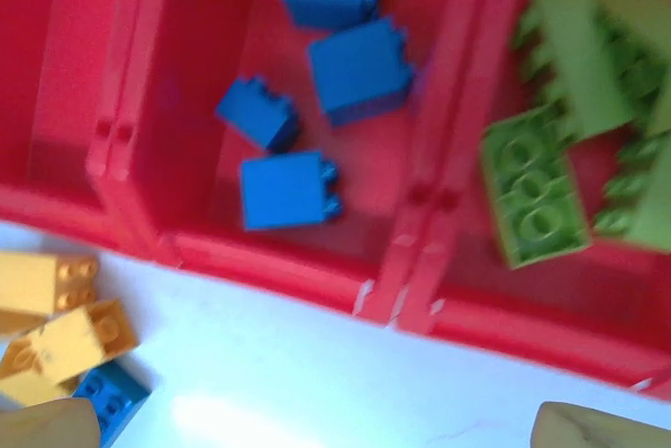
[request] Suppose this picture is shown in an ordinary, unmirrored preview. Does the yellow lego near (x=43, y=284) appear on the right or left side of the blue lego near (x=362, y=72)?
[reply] Left.
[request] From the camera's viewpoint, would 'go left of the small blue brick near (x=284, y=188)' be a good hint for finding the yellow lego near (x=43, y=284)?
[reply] Yes.
